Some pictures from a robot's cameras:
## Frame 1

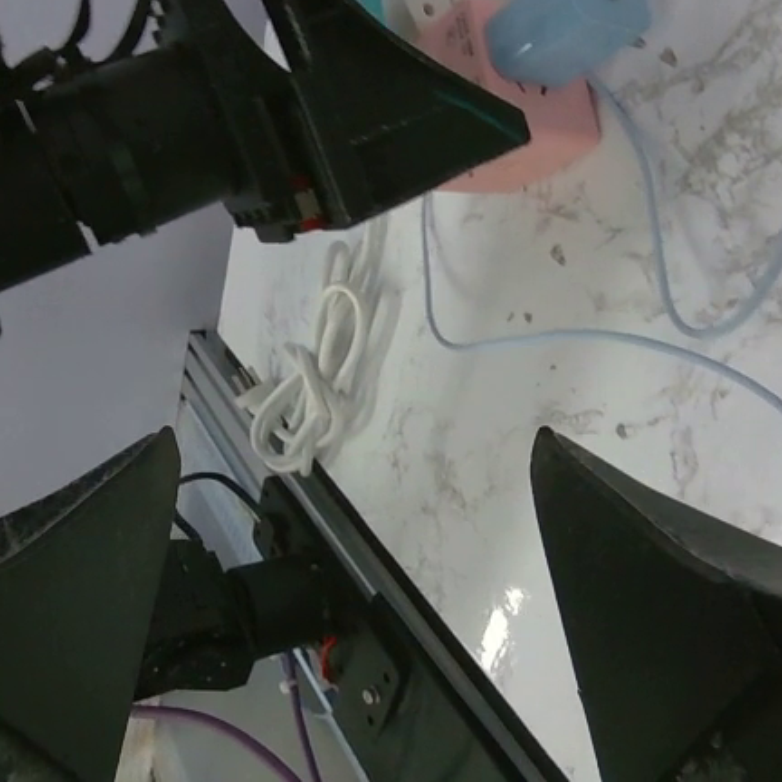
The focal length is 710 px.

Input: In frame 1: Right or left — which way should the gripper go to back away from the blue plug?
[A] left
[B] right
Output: A
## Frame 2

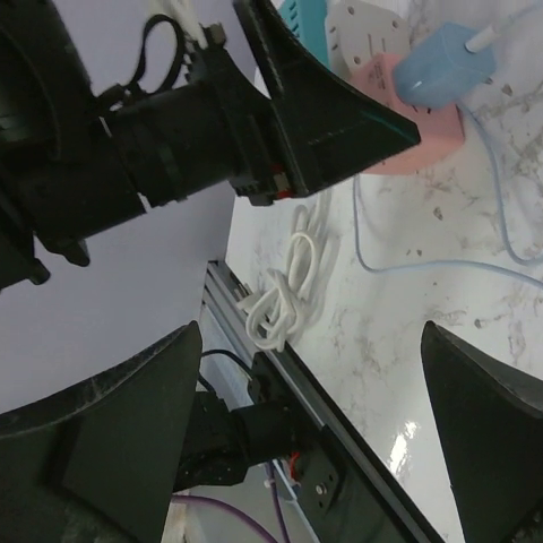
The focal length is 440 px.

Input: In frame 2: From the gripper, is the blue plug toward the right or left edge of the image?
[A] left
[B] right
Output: B
